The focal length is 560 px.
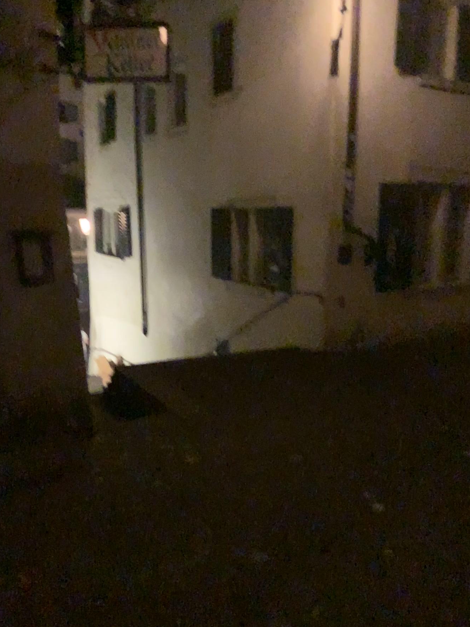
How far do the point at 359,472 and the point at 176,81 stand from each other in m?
3.51

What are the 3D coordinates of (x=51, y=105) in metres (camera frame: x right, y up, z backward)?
(-1.48, 1.67, -4.50)

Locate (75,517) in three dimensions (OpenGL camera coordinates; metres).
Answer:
(-0.98, -1.25, -3.44)

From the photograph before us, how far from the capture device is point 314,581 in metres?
2.99

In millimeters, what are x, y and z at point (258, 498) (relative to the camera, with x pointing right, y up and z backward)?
(164, -1297, -3954)

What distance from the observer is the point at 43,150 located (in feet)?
14.7

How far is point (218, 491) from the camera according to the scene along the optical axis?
13.2ft

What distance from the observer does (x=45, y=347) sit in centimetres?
461

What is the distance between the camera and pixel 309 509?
385 centimetres

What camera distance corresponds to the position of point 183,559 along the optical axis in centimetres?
310

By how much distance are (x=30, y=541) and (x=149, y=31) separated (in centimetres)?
376

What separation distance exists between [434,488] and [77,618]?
2845 millimetres

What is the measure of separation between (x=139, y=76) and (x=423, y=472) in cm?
397

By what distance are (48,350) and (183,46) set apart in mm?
2752

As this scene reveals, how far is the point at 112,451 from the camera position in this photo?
468 cm

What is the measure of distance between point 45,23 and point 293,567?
4.25 meters

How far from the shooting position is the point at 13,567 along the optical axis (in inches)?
110

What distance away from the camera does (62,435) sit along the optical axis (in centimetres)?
493
